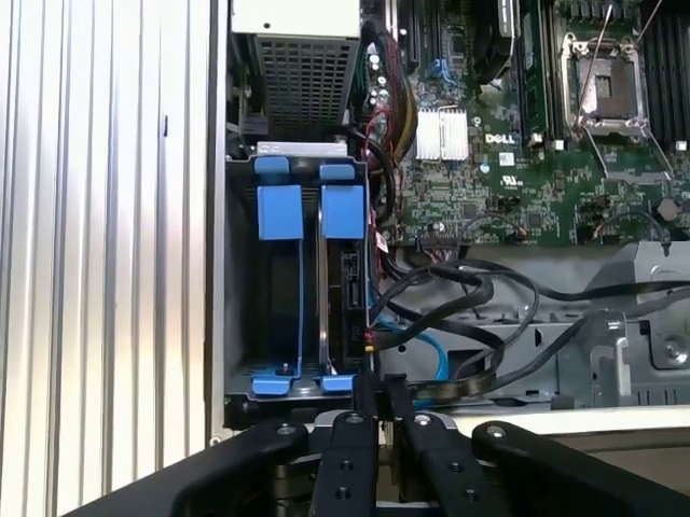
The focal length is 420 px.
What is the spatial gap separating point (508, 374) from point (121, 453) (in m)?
0.302

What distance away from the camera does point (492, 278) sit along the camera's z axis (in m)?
0.362

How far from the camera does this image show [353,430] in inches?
4.15

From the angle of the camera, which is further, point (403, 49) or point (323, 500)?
point (403, 49)

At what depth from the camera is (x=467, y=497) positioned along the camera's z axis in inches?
3.07

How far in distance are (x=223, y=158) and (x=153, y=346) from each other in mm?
220

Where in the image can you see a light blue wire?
(443, 364)

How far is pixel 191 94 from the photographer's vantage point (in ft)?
1.216

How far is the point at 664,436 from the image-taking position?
7.78 inches

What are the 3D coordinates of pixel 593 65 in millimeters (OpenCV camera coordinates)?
(221, -176, 376)

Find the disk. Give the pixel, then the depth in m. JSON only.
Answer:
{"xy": [347, 307], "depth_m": 0.204}

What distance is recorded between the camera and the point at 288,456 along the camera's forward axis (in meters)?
0.100

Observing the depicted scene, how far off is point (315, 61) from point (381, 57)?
0.278 feet

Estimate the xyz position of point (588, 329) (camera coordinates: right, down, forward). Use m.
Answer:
(0.136, 0.038, 0.236)

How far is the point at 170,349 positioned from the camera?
1.138 ft

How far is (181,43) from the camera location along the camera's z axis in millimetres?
374

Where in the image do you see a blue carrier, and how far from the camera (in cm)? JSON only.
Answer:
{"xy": [343, 210], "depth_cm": 20.5}

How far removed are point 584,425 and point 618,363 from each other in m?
0.038

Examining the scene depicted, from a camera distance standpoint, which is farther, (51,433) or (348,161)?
(51,433)

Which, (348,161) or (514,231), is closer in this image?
(348,161)
